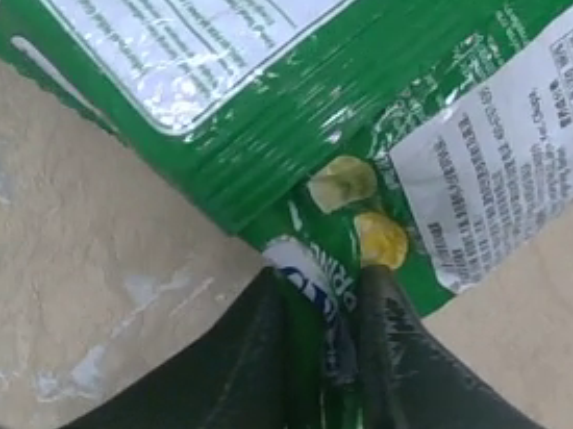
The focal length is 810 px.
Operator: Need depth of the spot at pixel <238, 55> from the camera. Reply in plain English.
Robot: Roughly 11.7 centimeters from the viewpoint.
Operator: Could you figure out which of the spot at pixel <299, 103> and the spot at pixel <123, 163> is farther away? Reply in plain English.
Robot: The spot at pixel <123, 163>, by depth.
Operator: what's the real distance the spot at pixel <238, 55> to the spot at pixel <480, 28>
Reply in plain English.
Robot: 3.7 centimeters
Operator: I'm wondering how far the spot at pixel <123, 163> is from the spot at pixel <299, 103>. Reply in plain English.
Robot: Roughly 6.1 centimeters in a straight line.
